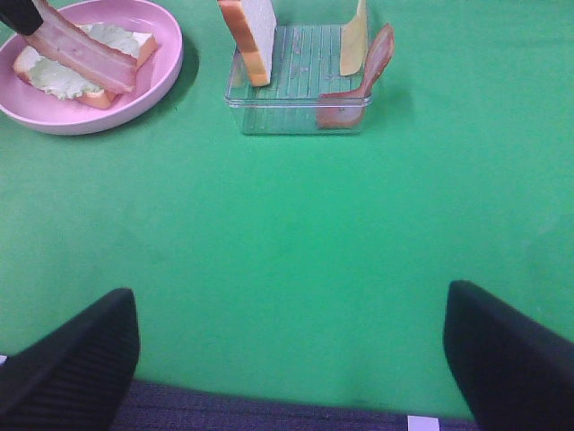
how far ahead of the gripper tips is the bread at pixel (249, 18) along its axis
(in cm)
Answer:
35.0 cm.
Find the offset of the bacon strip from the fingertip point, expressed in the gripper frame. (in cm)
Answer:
19.9 cm to the left / 6.1 cm up / 33.3 cm forward.
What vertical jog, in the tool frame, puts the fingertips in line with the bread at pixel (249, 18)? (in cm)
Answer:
8.0 cm up.
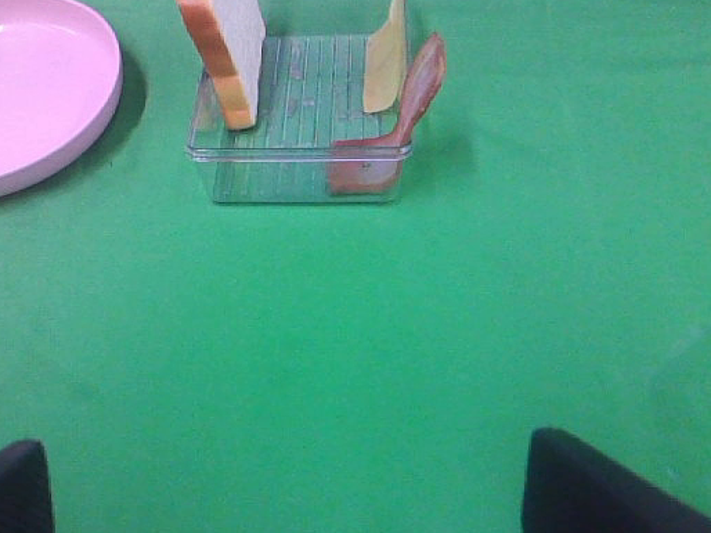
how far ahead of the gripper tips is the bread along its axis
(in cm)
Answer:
35.5 cm.
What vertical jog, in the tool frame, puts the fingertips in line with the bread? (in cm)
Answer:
7.9 cm up.
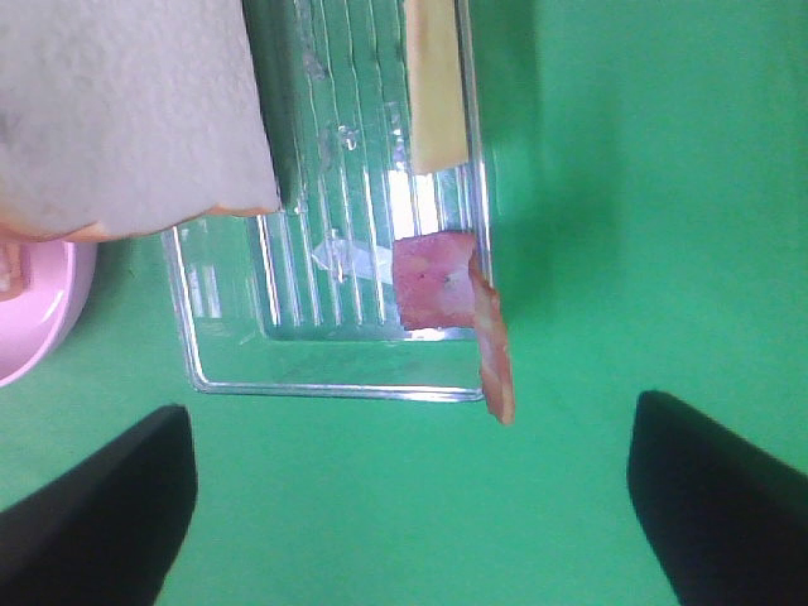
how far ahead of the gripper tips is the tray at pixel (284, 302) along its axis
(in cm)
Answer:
18.3 cm.
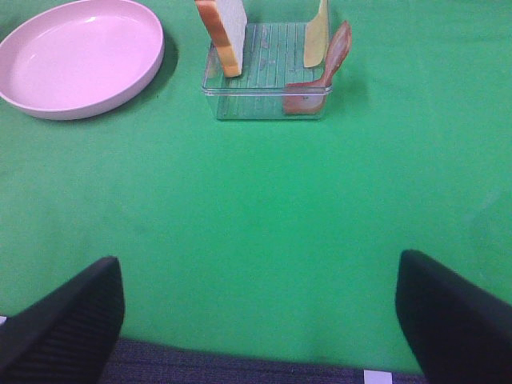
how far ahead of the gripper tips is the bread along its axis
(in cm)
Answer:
35.5 cm.
